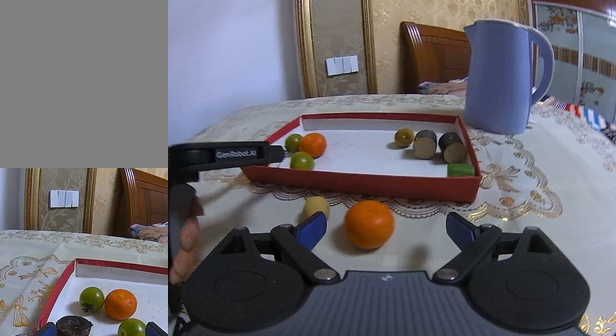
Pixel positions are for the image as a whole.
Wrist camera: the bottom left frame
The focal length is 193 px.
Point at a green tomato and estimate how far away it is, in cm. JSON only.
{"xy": [91, 299], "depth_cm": 24.9}
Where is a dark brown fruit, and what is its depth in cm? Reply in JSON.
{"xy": [74, 328], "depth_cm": 19.6}
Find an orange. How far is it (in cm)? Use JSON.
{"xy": [120, 304], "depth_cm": 24.1}
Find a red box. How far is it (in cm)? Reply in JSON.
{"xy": [154, 270], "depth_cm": 34.5}
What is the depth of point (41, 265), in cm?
38.1
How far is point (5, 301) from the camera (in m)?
0.262
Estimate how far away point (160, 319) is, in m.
0.263
